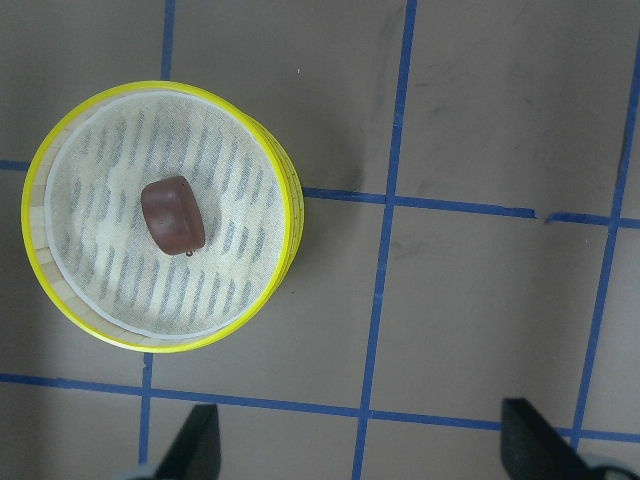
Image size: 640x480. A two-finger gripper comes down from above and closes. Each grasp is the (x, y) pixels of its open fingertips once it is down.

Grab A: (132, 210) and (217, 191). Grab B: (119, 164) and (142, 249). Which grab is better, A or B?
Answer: A

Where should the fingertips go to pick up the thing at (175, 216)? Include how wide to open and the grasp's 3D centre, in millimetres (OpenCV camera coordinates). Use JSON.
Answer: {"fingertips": [[161, 168], [195, 261]], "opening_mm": 83, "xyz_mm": [-125, -18, 392]}

